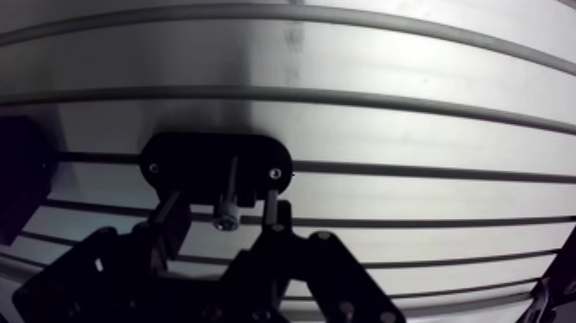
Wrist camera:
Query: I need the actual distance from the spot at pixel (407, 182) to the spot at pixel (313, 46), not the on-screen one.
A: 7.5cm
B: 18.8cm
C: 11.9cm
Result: C
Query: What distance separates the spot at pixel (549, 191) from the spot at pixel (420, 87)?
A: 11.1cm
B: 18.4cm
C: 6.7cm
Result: B
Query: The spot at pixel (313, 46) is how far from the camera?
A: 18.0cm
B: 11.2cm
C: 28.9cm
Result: A
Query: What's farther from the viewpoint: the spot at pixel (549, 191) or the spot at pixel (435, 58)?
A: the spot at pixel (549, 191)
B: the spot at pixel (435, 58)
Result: A
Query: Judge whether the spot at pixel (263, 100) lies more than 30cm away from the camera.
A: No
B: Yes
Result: A
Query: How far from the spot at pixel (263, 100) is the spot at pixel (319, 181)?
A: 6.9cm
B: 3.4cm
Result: A
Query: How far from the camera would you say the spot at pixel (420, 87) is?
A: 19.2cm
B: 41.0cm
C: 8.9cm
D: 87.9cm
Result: A
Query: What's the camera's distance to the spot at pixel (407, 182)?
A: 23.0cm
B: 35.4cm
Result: A
